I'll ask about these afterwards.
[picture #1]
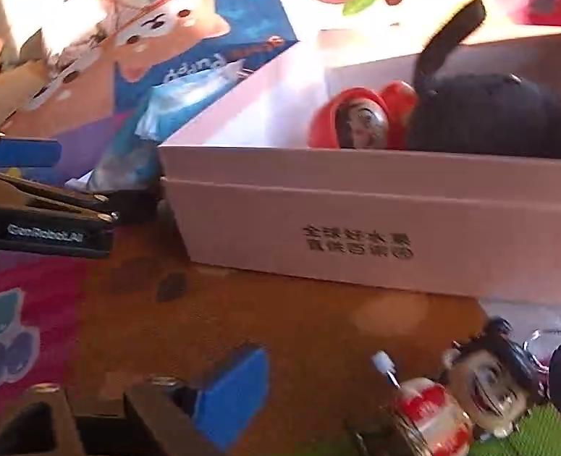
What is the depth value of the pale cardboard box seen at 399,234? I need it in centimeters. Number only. 21.3
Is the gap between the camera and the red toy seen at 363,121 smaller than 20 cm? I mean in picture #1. no
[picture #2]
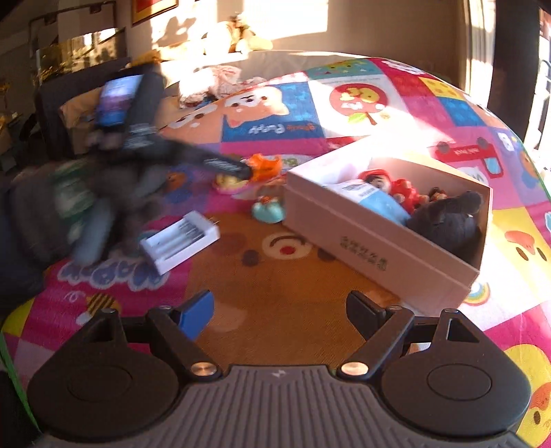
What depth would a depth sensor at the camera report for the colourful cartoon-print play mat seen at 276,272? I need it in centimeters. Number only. 23.6
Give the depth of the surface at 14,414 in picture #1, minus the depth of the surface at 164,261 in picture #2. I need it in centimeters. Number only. -14.2
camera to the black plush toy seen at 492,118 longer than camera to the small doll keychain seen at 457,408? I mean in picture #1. yes
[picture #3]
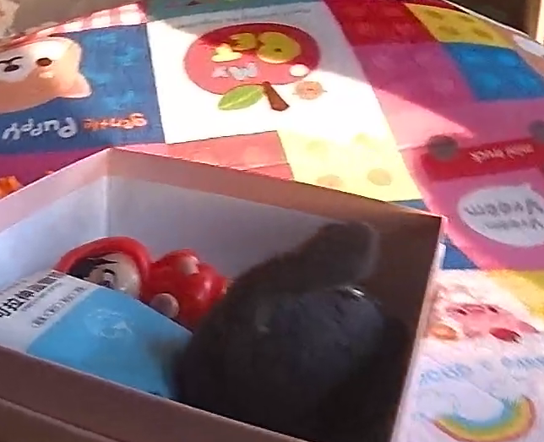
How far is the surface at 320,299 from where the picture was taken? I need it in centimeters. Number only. 19.9
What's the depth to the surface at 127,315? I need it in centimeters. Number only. 23.7
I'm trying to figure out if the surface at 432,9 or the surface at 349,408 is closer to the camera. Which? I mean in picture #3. surface at 349,408
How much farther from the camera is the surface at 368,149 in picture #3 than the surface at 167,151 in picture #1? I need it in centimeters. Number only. 28.5
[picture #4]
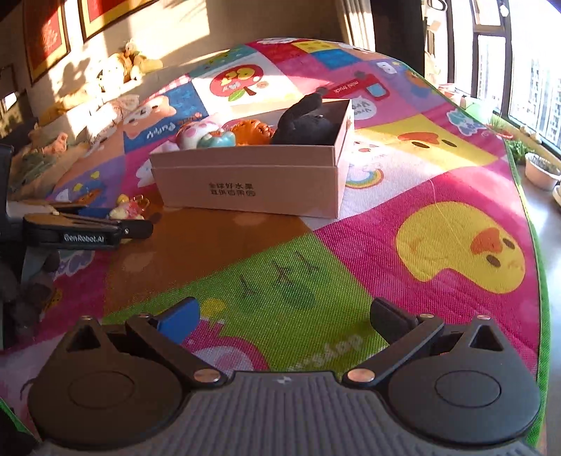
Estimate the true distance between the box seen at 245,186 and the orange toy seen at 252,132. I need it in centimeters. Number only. 8.1
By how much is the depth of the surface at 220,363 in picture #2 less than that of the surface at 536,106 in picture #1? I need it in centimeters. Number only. 4.2
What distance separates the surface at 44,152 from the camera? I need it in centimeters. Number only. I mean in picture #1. 34.6
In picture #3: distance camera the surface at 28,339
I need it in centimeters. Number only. 20.4
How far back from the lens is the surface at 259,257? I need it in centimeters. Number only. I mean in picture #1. 26.0
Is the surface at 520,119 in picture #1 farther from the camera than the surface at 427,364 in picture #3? no
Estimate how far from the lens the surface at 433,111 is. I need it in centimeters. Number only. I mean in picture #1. 23.8
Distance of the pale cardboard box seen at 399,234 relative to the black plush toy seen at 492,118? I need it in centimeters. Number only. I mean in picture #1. 6.6
